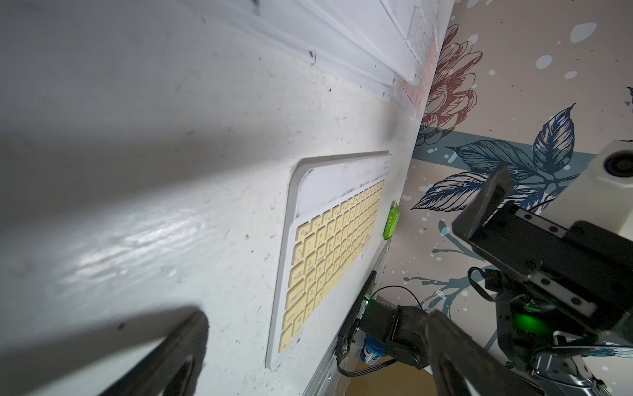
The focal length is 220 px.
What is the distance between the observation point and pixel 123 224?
6.1 cm

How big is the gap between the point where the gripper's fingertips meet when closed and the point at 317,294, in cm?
12.5

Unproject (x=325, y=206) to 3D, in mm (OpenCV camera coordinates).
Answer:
(8, 9, 168)

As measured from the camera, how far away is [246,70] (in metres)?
0.078

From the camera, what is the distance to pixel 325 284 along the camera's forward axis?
229 millimetres

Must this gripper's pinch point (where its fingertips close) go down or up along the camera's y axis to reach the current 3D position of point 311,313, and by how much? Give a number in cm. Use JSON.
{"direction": "down", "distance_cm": 5.8}

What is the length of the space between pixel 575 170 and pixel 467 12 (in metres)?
0.396

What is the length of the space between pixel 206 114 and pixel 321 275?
0.170m

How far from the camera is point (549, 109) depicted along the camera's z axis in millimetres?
465

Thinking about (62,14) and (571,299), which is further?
(571,299)

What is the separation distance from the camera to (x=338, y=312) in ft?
1.092

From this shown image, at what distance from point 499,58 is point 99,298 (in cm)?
71.0

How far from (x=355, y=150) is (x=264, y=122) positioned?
0.120m

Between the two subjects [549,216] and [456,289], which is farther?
[456,289]

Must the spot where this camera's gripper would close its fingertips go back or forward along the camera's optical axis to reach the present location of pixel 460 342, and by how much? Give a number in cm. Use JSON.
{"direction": "back", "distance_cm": 2.1}

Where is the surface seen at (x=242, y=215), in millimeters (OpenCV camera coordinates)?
(-32, 9, 98)

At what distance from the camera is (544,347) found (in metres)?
0.243

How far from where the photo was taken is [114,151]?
0.180 feet

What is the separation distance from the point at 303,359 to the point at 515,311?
258mm

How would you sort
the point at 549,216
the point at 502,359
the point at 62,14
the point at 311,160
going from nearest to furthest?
the point at 62,14, the point at 311,160, the point at 549,216, the point at 502,359

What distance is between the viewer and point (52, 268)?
0.051m

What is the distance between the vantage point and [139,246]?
0.218 feet

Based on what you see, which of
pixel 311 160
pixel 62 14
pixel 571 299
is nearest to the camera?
pixel 62 14

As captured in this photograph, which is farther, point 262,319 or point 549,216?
point 549,216

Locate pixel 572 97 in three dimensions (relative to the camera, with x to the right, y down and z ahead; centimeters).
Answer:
(52.0, -18.2, 44.5)

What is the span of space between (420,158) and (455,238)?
233 mm

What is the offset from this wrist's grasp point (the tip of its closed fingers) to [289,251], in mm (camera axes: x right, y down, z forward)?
(-16, -17, 43)
